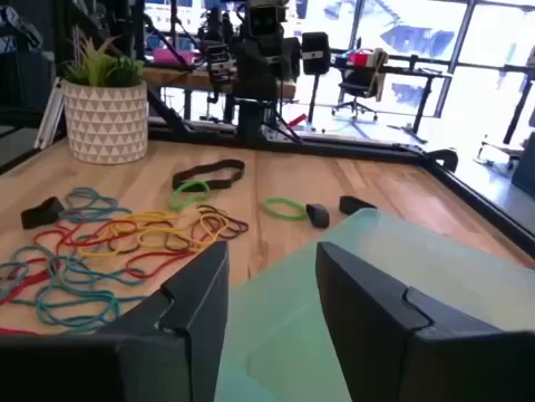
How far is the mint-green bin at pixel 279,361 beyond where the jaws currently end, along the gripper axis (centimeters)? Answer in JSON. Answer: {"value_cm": 11.9}
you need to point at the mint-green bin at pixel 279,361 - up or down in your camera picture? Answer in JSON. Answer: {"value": "down"}
